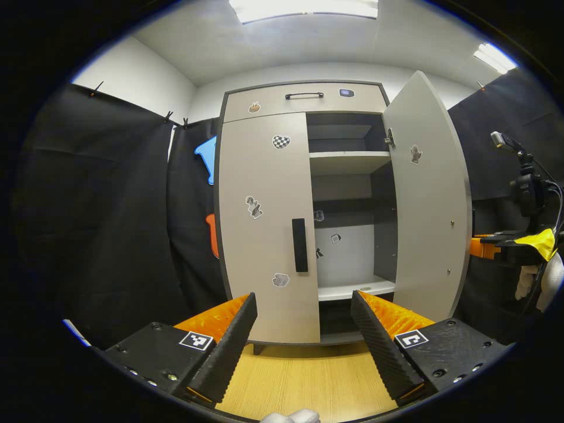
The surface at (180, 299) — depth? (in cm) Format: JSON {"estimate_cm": 86.7}
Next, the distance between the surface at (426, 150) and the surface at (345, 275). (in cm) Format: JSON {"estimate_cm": 63.6}
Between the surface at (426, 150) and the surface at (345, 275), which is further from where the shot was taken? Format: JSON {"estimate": "surface at (345, 275)"}
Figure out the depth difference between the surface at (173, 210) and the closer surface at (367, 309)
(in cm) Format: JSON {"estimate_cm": 84.3}
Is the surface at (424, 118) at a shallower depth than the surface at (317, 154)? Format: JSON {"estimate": true}
